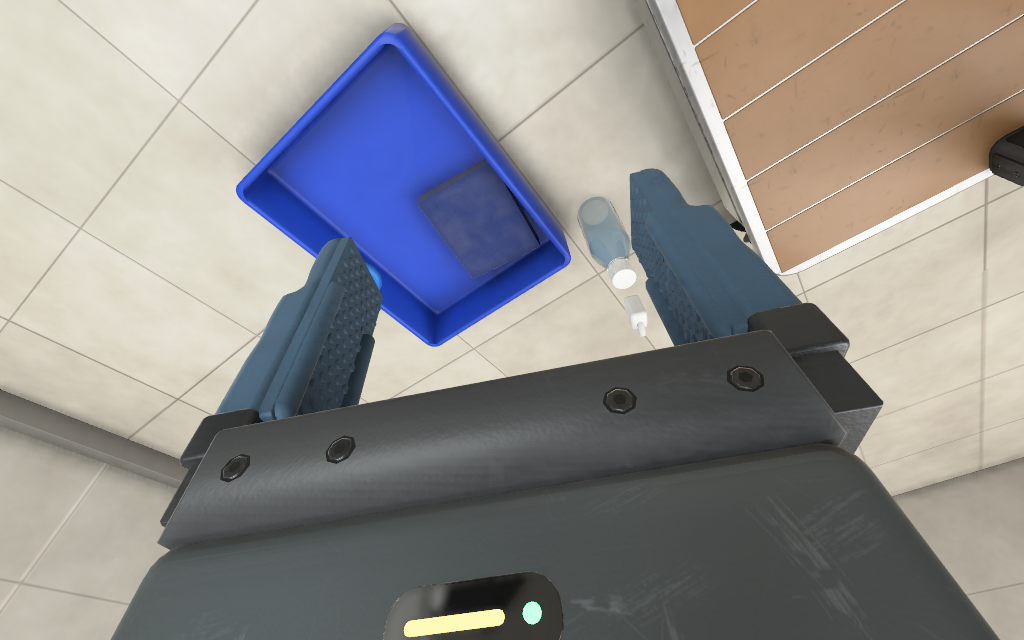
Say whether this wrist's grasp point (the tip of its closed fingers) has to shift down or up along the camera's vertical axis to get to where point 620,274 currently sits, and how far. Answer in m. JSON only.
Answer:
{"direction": "up", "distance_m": 0.031}

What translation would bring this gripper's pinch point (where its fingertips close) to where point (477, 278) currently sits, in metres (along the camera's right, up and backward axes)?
(-0.056, 0.047, -0.616)

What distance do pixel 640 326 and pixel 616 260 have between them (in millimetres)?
104

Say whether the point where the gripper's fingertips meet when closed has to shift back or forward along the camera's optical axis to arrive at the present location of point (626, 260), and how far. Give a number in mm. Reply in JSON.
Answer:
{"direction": "forward", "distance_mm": 414}

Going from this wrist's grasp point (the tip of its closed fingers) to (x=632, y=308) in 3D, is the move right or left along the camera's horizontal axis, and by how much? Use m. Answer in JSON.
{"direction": "right", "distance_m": 0.152}

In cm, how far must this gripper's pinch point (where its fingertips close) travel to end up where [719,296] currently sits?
8.3

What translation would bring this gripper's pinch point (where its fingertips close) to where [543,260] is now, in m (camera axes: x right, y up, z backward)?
(0.058, 0.069, -0.546)

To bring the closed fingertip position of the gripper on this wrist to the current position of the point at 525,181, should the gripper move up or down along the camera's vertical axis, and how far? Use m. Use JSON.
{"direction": "up", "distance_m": 0.182}

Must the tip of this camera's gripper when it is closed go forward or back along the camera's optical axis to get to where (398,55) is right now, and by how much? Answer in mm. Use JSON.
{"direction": "forward", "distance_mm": 385}

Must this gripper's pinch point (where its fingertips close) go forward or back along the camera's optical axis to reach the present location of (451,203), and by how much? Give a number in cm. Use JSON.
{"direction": "forward", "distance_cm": 48.9}

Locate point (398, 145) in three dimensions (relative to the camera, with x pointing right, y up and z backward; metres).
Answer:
(-0.162, 0.250, -0.608)

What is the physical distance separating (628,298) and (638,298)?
1.2 cm

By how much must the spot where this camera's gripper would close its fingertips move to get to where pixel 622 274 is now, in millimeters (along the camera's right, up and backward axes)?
(150, 31, -401)

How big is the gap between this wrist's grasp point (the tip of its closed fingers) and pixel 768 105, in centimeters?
48.3

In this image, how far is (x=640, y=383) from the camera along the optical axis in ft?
0.21

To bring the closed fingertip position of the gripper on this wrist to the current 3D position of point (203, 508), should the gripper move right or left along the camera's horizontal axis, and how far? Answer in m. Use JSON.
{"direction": "left", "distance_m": 0.040}

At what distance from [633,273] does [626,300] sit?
0.04 m

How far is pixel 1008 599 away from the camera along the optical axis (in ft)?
3.93

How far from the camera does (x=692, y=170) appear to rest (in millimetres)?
663

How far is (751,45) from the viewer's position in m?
0.43
